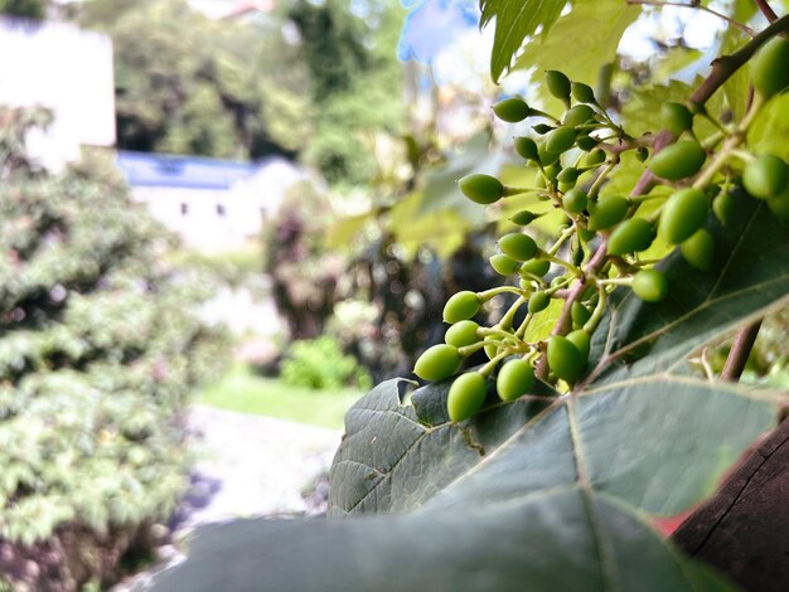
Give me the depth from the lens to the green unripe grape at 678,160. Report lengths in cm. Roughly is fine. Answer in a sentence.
The range from the camera to the green unripe grape at 678,160 is 17 centimetres.
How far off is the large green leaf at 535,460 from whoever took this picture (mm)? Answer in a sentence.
The camera sees the large green leaf at 535,460 at a depth of 168 millimetres.
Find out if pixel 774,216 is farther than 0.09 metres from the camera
yes
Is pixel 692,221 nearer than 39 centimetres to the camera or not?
yes
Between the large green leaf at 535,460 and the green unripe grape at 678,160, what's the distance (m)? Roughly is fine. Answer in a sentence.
The distance separating the large green leaf at 535,460 and the green unripe grape at 678,160 is roughly 0.05 metres.
